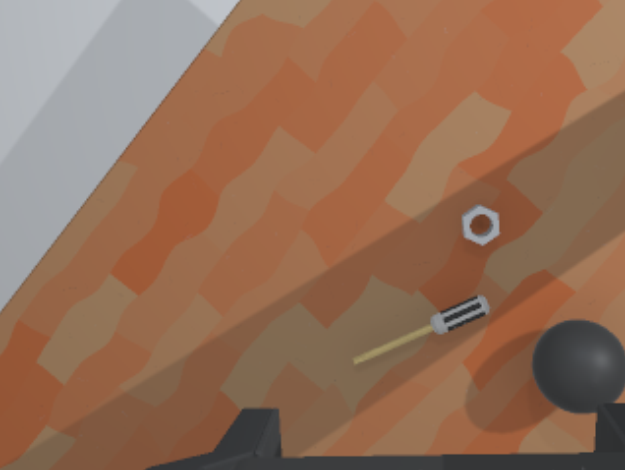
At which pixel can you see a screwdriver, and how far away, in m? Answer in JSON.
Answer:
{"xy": [437, 325], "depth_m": 0.429}

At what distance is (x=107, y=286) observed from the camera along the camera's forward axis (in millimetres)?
482

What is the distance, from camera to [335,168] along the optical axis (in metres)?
0.439

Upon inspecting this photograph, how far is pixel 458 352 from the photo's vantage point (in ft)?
1.461

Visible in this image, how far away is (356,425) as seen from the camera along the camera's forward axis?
468 millimetres

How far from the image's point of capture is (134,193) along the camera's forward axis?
1.531 feet

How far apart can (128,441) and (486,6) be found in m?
0.436

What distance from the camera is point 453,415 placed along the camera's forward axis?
45.4 centimetres

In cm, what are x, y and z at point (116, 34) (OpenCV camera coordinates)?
(-37.0, -38.8, 121.7)

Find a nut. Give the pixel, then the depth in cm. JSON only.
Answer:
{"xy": [492, 225], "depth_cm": 41.6}

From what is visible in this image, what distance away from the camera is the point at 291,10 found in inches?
16.81

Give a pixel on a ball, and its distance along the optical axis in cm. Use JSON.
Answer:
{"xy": [580, 366], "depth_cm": 36.8}

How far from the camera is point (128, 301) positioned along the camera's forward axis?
0.481 m

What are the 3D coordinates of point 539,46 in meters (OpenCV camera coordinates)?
(0.163, -0.135, 0.402)
